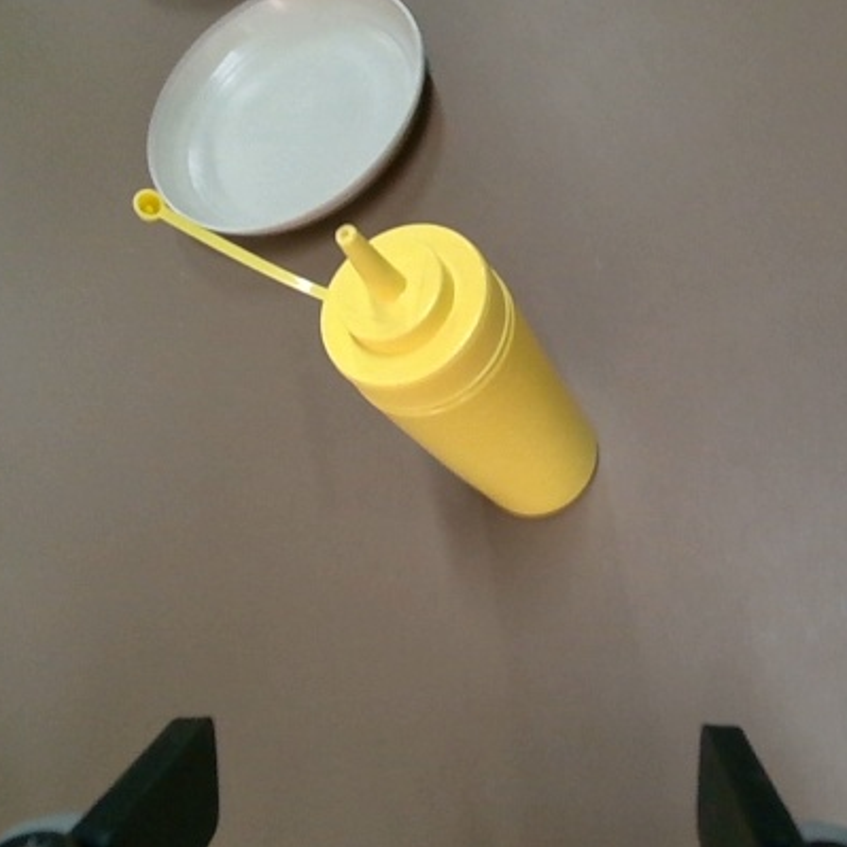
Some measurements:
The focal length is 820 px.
gripper pushed 0.08 m where it points... still short of the yellow bottle @ 425,332?
yes
Say whether the arm needs to shift left or right to align with the yellow bottle @ 425,332.
left
Vertically, in the tool's frame, how far is it from the tool tip's line to the yellow bottle @ 425,332? In m, please. A rough figure will do.
0.08 m up
